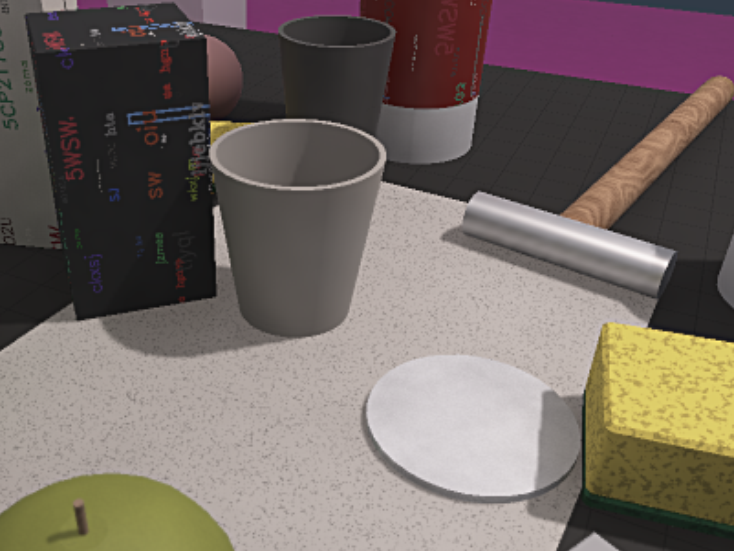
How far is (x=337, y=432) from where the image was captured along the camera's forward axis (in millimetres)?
339

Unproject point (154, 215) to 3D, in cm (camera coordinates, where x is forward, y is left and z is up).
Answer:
(37.9, 10.2, 2.9)

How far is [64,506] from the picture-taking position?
7.80 inches

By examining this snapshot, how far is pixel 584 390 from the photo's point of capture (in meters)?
0.368

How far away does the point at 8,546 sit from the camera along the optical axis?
0.618ft

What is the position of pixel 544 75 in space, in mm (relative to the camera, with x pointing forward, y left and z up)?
(759, -156, 179)

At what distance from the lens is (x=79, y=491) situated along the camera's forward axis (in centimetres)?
20.4

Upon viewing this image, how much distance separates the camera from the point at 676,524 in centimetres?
31.0

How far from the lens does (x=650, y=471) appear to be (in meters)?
0.300

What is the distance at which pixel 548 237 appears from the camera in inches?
17.93

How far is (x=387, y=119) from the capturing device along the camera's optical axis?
56.8 cm
